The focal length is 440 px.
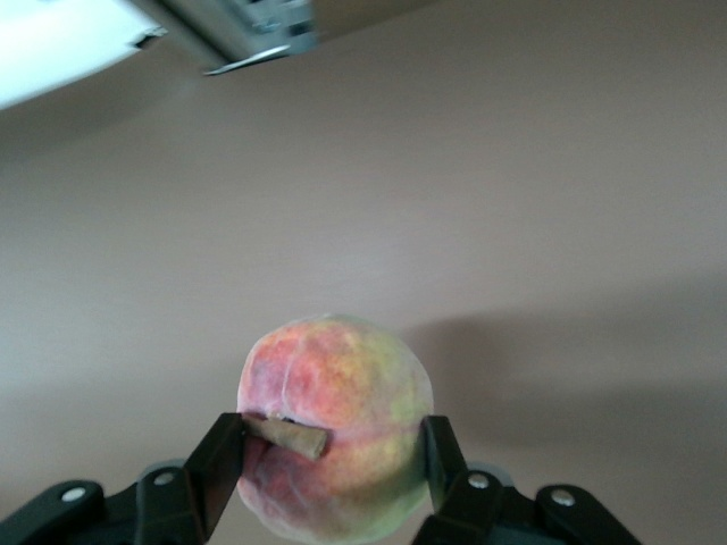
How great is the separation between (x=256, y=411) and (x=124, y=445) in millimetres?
254

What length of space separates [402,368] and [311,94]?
225 mm

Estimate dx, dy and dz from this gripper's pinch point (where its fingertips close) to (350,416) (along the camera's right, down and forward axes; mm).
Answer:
(6, -17, -33)

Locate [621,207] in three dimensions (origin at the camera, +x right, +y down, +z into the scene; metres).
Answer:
(0.144, -0.038, 0.247)

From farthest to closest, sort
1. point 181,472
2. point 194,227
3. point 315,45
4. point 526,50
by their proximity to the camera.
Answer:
1. point 194,227
2. point 315,45
3. point 526,50
4. point 181,472

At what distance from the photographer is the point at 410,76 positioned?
0.28 meters

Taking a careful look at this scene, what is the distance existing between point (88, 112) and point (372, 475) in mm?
377

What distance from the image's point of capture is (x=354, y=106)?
0.29m

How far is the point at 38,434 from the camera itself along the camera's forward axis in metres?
0.36

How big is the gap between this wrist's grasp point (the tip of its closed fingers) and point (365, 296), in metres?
0.13

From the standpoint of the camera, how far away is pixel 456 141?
10.77 inches

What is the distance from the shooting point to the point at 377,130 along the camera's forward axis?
288 millimetres

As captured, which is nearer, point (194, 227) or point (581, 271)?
point (581, 271)

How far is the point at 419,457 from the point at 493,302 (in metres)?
0.14

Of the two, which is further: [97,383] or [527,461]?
[97,383]

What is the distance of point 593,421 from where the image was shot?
248 millimetres

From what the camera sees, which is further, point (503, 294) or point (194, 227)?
point (194, 227)

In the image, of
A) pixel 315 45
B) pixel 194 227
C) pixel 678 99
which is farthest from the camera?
pixel 194 227

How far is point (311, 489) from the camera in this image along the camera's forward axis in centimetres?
13.1

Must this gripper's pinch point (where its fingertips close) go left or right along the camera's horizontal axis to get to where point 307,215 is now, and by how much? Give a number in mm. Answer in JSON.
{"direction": "left", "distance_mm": 30}

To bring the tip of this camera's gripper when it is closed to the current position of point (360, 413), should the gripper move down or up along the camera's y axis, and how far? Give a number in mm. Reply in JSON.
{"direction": "up", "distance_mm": 18}

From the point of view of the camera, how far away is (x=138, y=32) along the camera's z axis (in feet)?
1.02

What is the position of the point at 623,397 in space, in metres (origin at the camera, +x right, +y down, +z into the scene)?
(0.144, 0.069, 0.244)

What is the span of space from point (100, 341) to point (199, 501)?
283mm

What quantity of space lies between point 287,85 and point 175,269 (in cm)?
15.8

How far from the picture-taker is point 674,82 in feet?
0.79

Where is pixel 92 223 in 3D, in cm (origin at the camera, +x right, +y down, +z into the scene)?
(-22.1, -4.1, 35.2)
